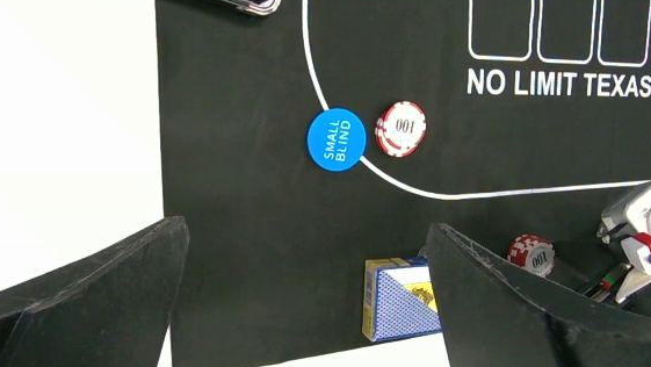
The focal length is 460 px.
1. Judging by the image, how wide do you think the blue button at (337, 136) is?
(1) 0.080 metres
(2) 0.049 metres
(2) 0.049 metres
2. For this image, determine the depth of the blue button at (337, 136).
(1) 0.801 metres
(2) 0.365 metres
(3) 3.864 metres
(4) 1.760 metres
(2) 0.365 metres
